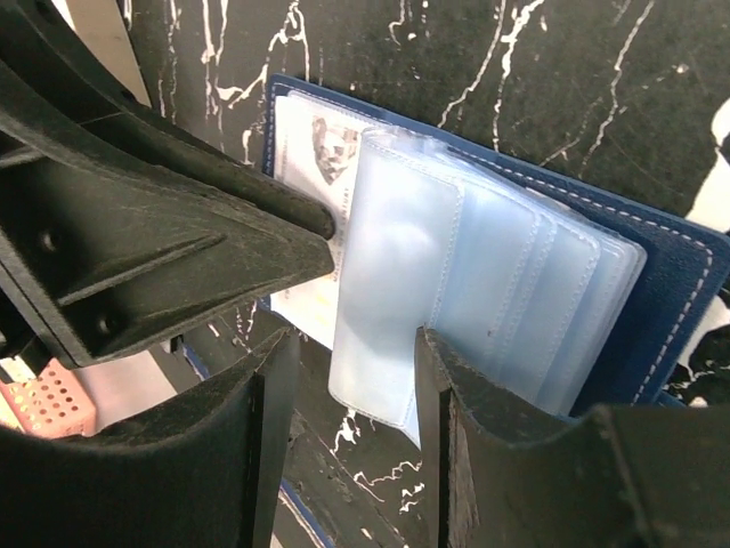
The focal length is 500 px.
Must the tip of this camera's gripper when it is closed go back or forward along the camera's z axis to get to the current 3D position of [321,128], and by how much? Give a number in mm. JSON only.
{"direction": "forward", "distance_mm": 24}

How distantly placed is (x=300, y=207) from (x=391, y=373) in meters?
0.066

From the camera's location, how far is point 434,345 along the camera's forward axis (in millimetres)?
121

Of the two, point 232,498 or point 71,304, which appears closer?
point 232,498

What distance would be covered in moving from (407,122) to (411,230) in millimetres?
38

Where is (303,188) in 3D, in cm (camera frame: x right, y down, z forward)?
(-2.3, -3.2, 18.8)

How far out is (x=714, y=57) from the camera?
3.70 inches

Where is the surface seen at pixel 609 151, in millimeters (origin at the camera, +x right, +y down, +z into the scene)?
(57, -28, 113)

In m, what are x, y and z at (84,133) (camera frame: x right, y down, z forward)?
(-0.075, -0.038, 0.134)

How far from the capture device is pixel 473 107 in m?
0.135

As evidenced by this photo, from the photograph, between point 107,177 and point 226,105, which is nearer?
point 107,177

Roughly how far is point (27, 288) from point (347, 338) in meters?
0.093

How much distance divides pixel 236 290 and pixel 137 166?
0.153ft

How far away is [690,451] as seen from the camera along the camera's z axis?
31mm

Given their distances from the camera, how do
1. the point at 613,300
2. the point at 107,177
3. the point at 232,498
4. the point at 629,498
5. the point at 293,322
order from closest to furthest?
the point at 629,498 → the point at 232,498 → the point at 613,300 → the point at 107,177 → the point at 293,322

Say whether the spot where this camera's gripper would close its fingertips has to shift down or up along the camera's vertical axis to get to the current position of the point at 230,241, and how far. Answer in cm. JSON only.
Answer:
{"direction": "up", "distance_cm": 2.9}

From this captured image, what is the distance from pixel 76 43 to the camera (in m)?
0.162

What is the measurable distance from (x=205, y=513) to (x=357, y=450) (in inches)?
6.55

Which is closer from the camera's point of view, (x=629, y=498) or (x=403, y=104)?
(x=629, y=498)

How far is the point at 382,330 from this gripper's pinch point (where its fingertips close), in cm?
1.1

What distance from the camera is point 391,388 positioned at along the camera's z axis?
0.163 metres

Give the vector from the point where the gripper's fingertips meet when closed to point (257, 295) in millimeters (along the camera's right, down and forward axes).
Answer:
(-31, -12, 10)

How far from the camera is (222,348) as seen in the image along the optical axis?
1.011 ft

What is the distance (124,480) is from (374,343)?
0.377ft

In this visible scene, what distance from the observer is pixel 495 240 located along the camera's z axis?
0.119 m

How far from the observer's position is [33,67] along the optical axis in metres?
0.150

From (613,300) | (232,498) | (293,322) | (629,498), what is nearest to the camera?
(629,498)
